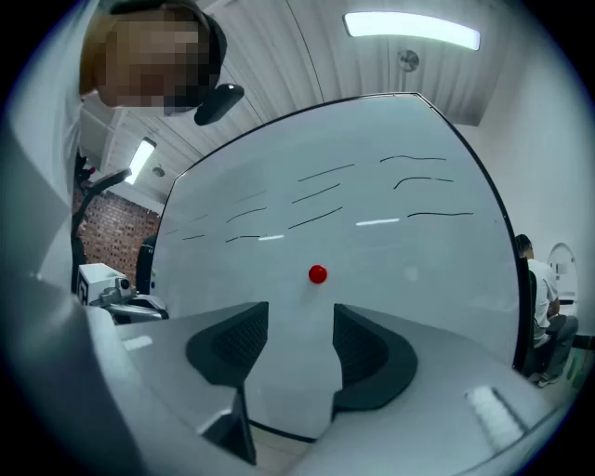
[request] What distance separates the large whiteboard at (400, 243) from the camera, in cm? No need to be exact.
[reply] It's 20 centimetres away.
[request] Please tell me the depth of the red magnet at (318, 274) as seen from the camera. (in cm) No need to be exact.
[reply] The camera is 22 centimetres from the red magnet at (318, 274).
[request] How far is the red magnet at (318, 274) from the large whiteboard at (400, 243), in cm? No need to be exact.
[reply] I'd say 14 centimetres.
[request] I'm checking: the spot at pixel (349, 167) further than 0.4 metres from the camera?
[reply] No
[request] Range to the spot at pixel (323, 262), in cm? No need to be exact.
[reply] Its depth is about 23 centimetres.
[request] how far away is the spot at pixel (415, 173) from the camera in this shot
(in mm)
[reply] Approximately 223 millimetres.
